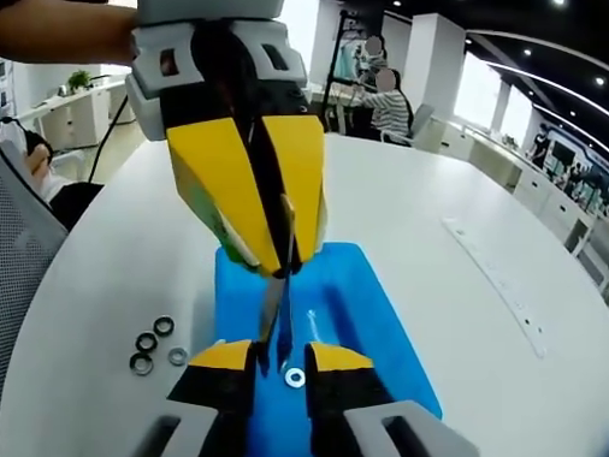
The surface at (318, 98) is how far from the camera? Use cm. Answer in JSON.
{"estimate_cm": 191.7}
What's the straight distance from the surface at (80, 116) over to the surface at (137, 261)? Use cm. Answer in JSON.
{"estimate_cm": 339.2}
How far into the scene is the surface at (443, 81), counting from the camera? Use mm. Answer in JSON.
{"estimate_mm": 3211}
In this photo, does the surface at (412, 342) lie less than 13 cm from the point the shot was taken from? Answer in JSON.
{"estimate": false}
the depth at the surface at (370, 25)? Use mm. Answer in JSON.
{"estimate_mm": 1300}
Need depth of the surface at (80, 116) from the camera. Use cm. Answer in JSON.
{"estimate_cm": 196.2}
